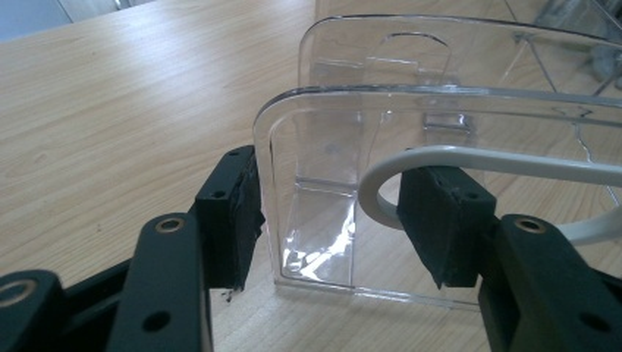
How far is the spot at (235, 141) from me, looking through this camera in cm? Just the number.
Answer: 25.9
As seen in the photo, which lies farther from the camera: the spot at (8, 132) or the spot at (408, 260)?
Answer: spot at (8, 132)
Between the spot at (302, 314) and the spot at (85, 172), how much farther out is the latter in cm? Just the number.
Answer: 5.6
